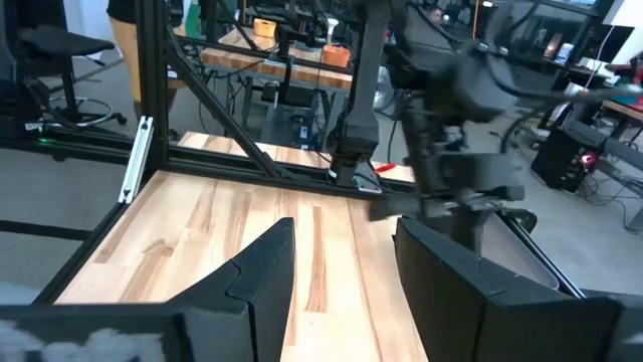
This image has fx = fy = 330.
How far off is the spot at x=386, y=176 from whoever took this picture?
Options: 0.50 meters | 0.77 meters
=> 0.77 meters
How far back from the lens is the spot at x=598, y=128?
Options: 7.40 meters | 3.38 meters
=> 3.38 meters
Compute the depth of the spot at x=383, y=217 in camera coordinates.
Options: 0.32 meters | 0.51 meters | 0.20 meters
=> 0.32 meters
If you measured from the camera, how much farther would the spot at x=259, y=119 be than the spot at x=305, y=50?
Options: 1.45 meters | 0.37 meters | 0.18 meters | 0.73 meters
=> 0.73 meters
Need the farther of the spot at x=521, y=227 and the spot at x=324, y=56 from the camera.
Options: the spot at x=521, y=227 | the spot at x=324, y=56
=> the spot at x=324, y=56
